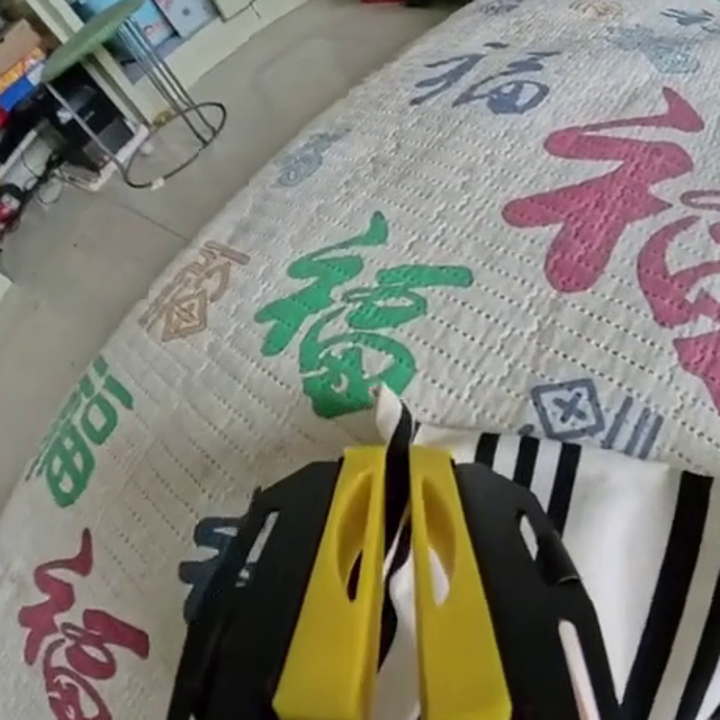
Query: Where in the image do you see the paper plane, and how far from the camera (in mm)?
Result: No paper plane in view
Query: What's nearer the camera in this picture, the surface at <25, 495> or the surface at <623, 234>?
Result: surface at <623, 234>
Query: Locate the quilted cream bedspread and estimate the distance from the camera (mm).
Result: <525, 215>, 235 millimeters
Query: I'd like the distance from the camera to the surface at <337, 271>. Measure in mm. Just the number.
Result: 257
